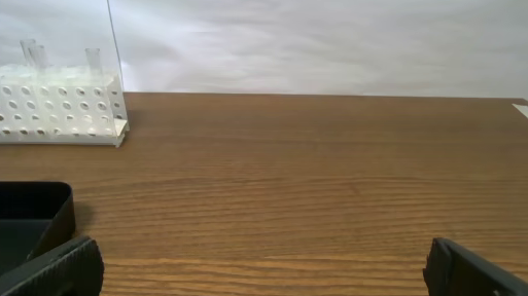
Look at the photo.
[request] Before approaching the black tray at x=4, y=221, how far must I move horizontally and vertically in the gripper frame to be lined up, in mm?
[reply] 260 mm left; 142 mm down.
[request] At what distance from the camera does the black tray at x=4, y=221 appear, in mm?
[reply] Around 331 mm.
